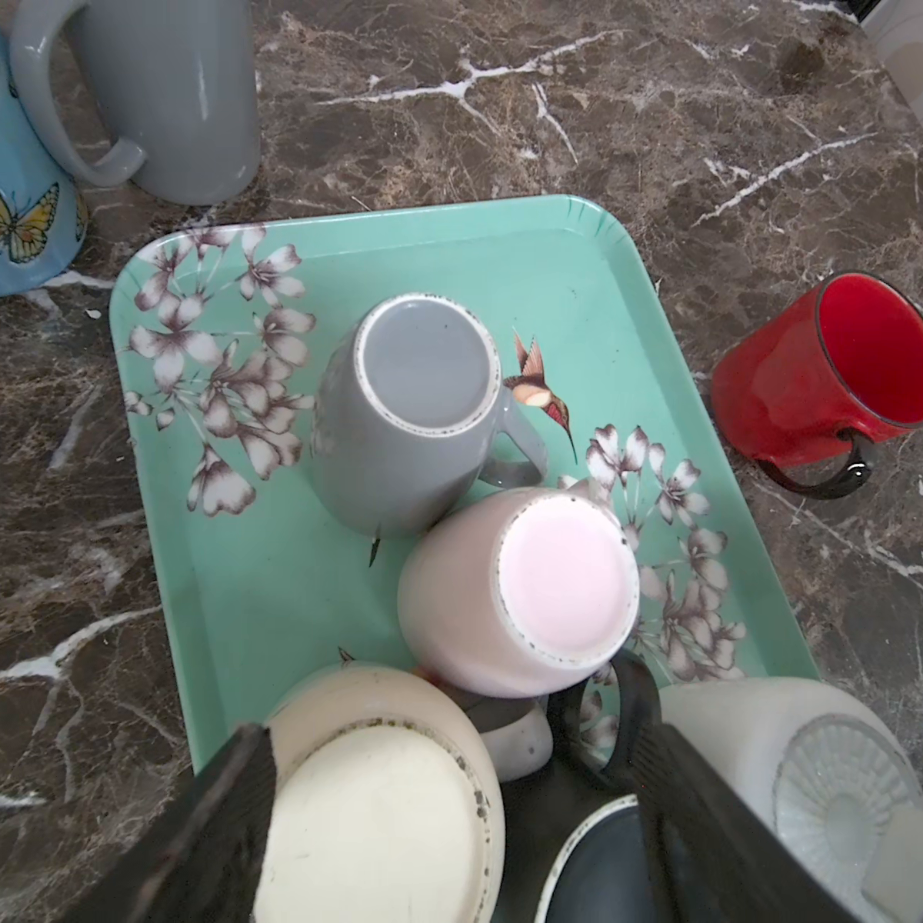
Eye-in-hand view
Which way, left or right, would I slide the gripper in a photo edit to move it away from the tall grey mug near (162, 55)? Right.
If you flipped this picture across its horizontal axis, on which side of the red mug near (834, 376) would the tall grey mug near (162, 55) be: right or left? Left.
If y grows downward from the top of the photo, does the cream mug near (521, 591) have a smaller y than the red mug near (834, 376)? No.
For a viewer looking at a mirror reflection of this photo, which item sits on the right-hand side, the cream mug near (521, 591) or the red mug near (834, 376)? The cream mug.
